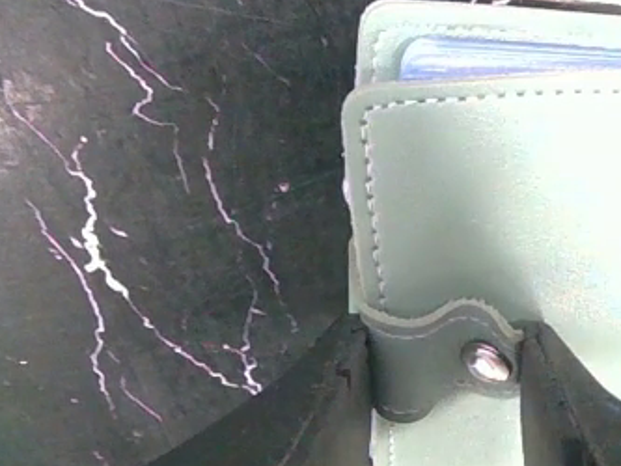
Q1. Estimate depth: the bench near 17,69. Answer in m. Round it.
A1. 0.15 m

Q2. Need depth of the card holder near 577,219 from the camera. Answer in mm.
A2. 135 mm

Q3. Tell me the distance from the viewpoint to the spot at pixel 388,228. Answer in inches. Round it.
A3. 5 in

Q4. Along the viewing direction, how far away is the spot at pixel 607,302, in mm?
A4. 142 mm

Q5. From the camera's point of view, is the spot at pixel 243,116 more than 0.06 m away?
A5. Yes

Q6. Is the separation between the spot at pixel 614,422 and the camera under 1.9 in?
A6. No

